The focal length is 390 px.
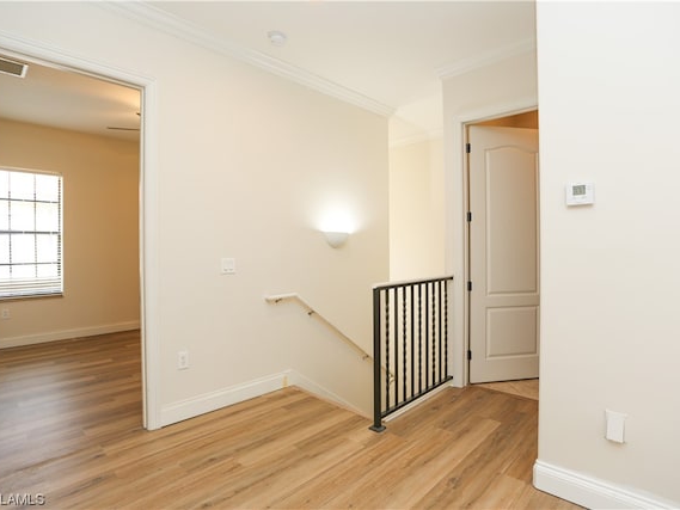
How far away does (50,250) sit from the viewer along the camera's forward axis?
5443mm

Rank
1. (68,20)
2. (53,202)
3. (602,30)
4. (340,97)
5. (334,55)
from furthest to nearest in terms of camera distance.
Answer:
(53,202), (340,97), (334,55), (68,20), (602,30)

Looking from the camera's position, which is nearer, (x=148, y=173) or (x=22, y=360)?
(x=148, y=173)

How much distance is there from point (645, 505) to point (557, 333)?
0.78 m

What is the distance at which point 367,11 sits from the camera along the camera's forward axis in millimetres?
2604

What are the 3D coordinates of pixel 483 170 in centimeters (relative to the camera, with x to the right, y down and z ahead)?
(128, -76, 345)

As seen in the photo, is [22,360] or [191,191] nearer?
[191,191]

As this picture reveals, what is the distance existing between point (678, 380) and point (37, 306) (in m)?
6.45

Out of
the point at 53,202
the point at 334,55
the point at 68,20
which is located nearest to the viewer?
the point at 68,20

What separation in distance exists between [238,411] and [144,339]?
34.3 inches

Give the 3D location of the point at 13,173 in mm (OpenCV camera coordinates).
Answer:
(-4202, -1049, 5120)

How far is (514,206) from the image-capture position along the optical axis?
3511 mm

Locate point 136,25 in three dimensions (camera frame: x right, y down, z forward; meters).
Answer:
(-1.32, -1.50, 2.57)

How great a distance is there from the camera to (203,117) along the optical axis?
2908 millimetres

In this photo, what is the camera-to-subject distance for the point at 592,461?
181cm

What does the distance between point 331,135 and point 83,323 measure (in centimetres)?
448

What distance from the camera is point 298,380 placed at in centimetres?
357

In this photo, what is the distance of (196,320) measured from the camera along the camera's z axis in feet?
9.47

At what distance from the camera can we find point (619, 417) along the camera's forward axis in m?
1.72

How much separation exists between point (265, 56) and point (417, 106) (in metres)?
2.00

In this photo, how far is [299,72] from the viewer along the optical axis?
137 inches

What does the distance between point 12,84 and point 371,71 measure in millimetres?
3406

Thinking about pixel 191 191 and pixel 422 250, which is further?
pixel 422 250
